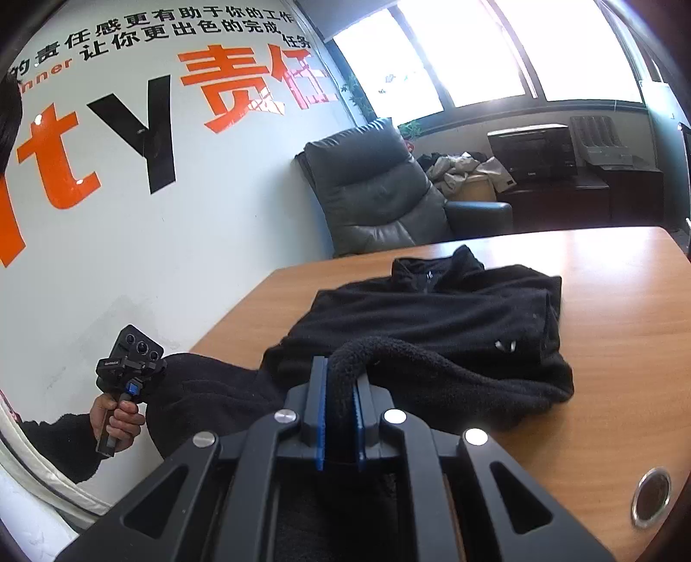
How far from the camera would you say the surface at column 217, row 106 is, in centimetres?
92.9 cm
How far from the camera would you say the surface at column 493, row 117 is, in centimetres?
126.2 cm
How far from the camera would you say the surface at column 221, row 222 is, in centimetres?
97.6 cm
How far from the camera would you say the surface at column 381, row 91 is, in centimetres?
156.2 cm
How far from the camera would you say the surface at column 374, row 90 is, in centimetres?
158.1 cm
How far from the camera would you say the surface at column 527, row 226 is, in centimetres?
111.6 cm
